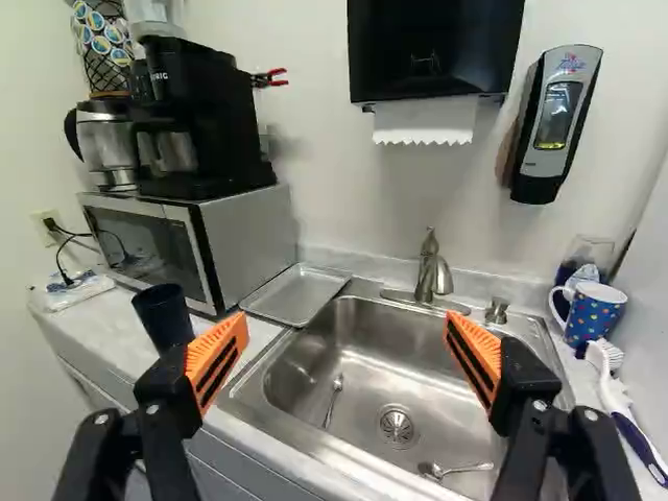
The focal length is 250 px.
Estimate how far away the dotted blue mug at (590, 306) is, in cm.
50.4
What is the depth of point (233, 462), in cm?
45.4
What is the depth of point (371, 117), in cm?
66.9
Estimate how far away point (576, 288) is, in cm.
52.6
